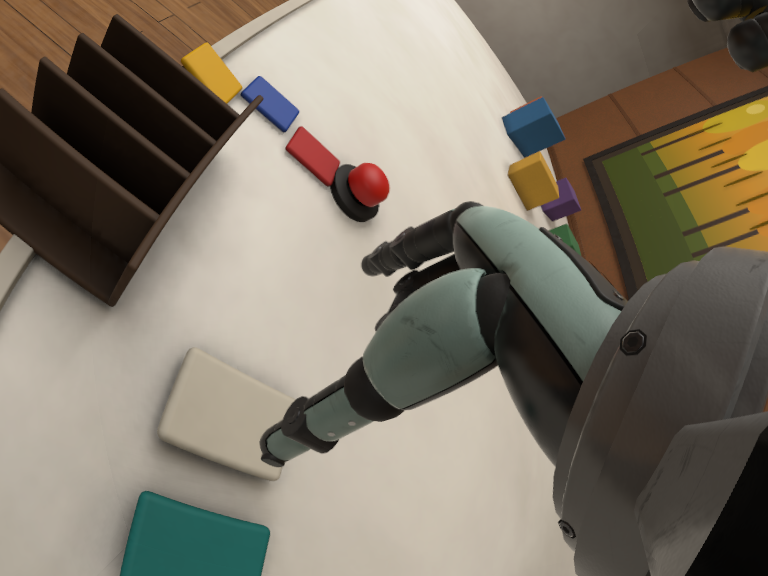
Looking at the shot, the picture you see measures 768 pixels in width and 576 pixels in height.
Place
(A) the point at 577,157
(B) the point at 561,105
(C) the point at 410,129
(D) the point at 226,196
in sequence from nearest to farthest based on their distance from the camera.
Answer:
(D) the point at 226,196 → (C) the point at 410,129 → (A) the point at 577,157 → (B) the point at 561,105

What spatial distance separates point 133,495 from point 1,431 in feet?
0.317

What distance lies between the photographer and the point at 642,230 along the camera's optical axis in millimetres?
1521

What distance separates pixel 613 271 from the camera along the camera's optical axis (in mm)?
1566

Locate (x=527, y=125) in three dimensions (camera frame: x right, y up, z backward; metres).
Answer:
(0.552, 0.625, -1.275)

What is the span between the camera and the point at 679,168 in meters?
1.495

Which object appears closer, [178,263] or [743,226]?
[178,263]

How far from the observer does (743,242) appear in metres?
1.089

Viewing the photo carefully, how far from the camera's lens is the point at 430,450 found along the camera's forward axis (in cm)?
42.1

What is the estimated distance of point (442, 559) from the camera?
0.375 meters

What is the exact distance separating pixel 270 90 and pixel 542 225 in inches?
44.95

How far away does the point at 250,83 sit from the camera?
0.360 metres

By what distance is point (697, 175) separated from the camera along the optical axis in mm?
1395

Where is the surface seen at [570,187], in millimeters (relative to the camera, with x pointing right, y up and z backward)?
(728, 393, -1304)

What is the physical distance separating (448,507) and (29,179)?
533mm

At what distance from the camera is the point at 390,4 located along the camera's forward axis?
85.5cm

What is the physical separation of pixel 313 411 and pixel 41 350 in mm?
203

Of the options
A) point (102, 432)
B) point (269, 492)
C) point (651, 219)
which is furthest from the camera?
point (651, 219)

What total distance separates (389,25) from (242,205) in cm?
75.0

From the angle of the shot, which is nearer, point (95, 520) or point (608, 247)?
point (95, 520)

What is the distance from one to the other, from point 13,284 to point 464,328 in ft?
0.848

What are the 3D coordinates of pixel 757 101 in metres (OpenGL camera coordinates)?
(2.201, 1.099, -1.207)

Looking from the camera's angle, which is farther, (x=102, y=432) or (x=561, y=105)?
(x=561, y=105)
